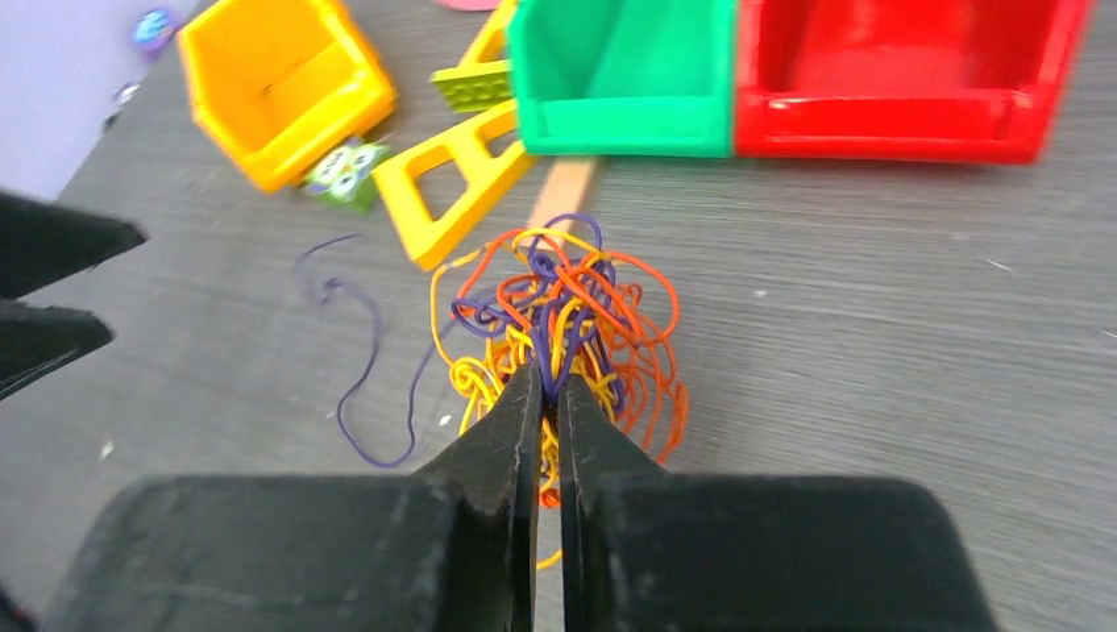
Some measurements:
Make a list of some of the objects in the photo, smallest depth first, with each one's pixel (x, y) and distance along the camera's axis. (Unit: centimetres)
1. red plastic bin: [951, 80], 27.7 cm
2. wooden block: [568, 183], 32.6 cm
3. yellow plastic bracket: [489, 177], 34.7 cm
4. green plastic bin: [590, 77], 36.5 cm
5. yellow plastic bracket: [480, 80], 37.9 cm
6. green cube: [343, 178], 39.8 cm
7. orange plastic bin: [277, 87], 51.6 cm
8. purple round object: [156, 28], 68.4 cm

